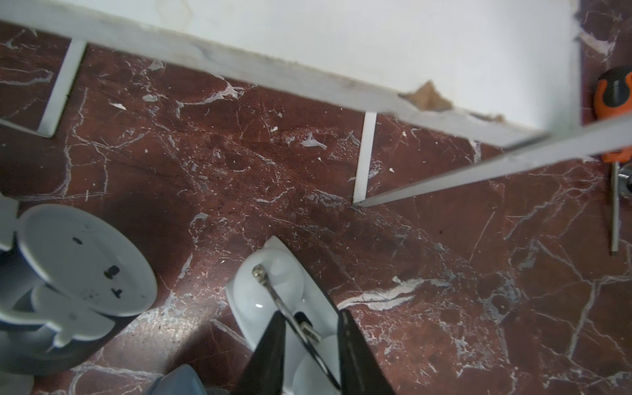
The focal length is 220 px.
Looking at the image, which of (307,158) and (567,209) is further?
(567,209)

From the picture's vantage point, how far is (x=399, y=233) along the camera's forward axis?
220mm

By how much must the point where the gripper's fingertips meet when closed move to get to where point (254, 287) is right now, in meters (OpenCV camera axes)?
(-0.028, -0.008, 0.015)

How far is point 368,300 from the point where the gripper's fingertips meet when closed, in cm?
13.2

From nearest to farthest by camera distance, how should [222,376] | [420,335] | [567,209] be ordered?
[222,376] < [420,335] < [567,209]

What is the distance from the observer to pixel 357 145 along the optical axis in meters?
0.227

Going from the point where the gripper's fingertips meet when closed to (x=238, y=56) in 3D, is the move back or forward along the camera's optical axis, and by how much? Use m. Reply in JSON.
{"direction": "back", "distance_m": 0.040}

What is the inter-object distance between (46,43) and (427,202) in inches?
15.34

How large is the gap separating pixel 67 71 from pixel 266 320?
274 millimetres

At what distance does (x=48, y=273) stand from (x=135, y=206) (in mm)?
94

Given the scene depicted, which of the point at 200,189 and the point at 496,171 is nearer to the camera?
the point at 496,171

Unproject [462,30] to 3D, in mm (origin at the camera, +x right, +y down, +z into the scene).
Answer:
(41, -42, 60)

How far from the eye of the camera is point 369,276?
21.1 centimetres

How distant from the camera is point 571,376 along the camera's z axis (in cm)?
22.2

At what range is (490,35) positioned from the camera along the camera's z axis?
0.061m

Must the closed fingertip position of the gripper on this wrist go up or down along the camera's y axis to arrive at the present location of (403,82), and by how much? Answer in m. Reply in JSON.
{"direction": "up", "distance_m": 0.077}

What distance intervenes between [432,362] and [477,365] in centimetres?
4.6

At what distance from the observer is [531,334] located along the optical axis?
0.729 ft

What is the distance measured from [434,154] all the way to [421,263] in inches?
4.21

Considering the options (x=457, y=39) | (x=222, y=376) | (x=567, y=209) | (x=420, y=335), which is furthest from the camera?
(x=567, y=209)

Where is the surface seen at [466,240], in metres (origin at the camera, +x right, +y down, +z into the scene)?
(0.160, 0.044, 0.227)

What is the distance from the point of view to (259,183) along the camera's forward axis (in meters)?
0.211

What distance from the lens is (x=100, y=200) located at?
193 mm

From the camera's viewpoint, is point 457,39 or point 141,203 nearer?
point 457,39

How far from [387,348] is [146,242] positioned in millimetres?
233

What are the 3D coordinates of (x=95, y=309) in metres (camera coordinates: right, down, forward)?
(-0.113, 0.056, 0.116)

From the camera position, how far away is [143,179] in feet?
0.653
